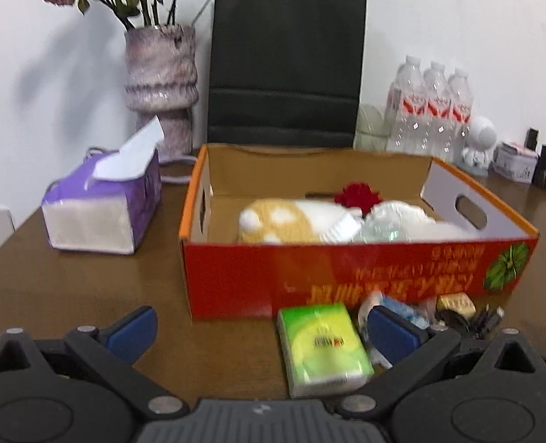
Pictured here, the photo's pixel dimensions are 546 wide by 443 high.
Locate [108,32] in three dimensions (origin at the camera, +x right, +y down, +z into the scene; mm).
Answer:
(-330, -389, 531)

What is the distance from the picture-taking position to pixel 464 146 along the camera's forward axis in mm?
660

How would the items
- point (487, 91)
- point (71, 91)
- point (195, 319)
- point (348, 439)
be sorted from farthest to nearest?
point (487, 91)
point (71, 91)
point (195, 319)
point (348, 439)

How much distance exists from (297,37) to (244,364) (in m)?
0.486

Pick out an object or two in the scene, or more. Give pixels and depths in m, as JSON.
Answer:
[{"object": "green tissue pack", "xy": [323, 348], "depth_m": 0.196}, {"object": "yellow-and-white plush", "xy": [283, 220], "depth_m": 0.269}, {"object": "red cardboard box", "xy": [354, 275], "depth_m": 0.230}, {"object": "brown table", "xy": [44, 293], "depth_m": 0.242}]

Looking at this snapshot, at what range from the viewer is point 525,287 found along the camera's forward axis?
28.9 centimetres

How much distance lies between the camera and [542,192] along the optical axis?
61.0 cm

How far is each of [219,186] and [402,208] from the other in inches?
9.02

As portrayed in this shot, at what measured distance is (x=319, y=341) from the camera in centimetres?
20.1

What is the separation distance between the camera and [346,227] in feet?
0.876

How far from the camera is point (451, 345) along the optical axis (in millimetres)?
81

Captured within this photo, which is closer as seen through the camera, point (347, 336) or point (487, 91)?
point (347, 336)

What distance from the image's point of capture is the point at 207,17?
0.530 m

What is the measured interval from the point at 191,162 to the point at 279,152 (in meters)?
0.186

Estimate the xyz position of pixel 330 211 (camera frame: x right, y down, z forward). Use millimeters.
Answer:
(53, -10, 306)

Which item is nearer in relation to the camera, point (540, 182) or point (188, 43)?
point (188, 43)

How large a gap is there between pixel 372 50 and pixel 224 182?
0.435m

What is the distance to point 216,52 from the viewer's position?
47.5 centimetres
